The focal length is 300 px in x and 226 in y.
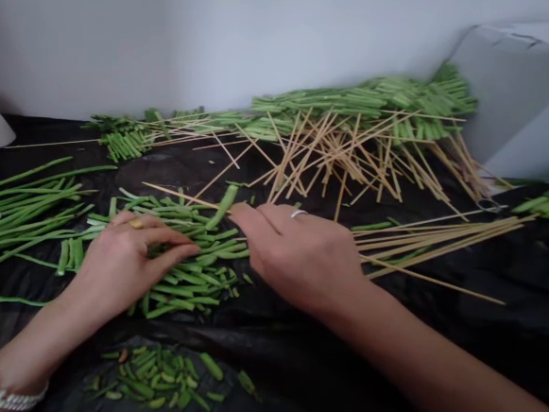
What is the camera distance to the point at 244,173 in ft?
1.575

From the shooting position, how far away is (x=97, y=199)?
38.2 centimetres

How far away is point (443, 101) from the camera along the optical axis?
49.4cm

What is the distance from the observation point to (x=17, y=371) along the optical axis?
17.6cm

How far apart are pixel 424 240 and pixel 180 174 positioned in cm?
33.1

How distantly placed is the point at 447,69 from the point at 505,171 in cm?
24.9

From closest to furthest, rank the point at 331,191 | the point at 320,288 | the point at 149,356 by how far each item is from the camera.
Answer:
the point at 320,288, the point at 149,356, the point at 331,191

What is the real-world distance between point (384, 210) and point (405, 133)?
0.157 m

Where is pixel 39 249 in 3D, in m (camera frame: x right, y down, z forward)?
(-0.276, 0.074, 0.306)

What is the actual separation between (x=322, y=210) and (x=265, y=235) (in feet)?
0.748

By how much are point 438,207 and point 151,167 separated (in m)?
0.418

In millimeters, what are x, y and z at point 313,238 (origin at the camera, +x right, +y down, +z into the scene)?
(24, 28, 223)

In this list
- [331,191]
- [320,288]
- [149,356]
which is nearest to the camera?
[320,288]

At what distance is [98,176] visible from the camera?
422mm

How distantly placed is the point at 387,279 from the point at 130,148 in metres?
0.435

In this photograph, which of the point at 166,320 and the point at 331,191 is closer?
the point at 166,320

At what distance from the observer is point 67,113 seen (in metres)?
0.496

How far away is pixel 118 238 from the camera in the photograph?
0.758ft

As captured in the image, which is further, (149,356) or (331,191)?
(331,191)

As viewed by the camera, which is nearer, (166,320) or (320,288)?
(320,288)

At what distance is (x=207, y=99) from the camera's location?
0.568m

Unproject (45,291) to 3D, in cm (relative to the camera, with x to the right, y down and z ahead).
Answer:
(-23.9, 12.3, 27.8)

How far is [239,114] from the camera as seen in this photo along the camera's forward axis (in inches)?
20.95
